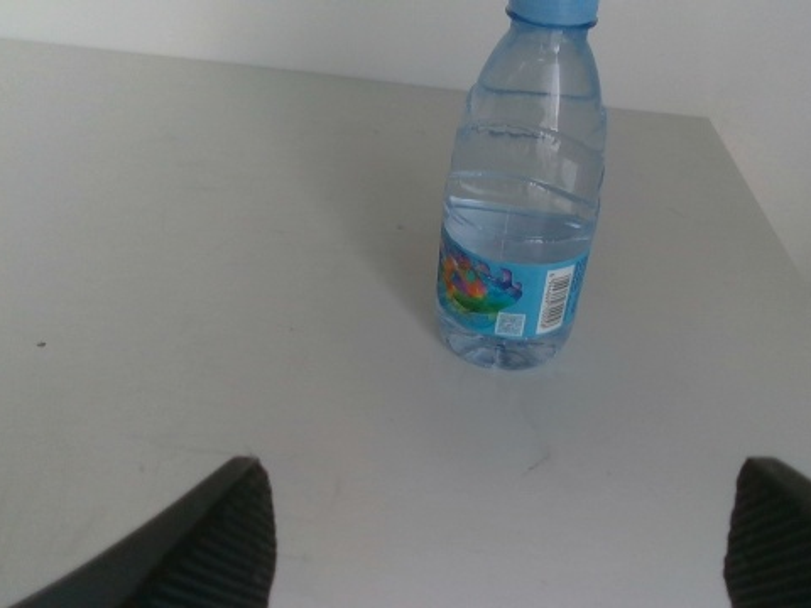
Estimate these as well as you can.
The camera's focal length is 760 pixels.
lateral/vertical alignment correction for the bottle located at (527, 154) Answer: To point right at the bottle located at (527, 154), I need to shift 1 in right and 1 in up.
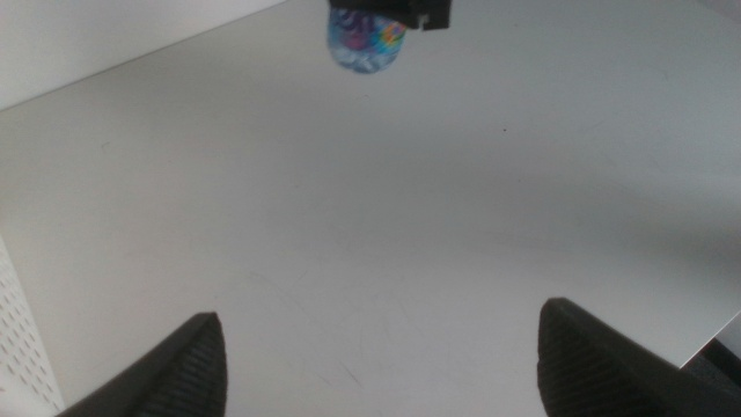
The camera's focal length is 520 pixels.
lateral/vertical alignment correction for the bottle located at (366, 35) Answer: To point right at the bottle located at (366, 35), I need to shift 0 in left and 2 in up.
